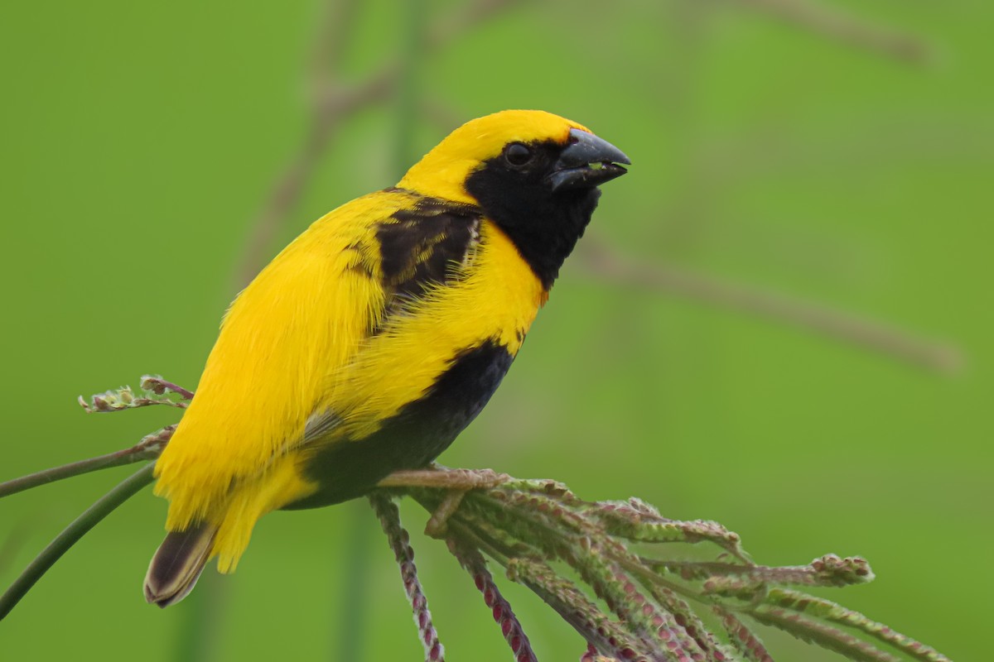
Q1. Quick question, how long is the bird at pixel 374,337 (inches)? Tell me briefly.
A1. Lengthwise, the bird at pixel 374,337 comes in at around 4.8 inches.

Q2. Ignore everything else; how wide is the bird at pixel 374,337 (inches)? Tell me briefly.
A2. The breadth of the bird at pixel 374,337 is about 1.9 inches.

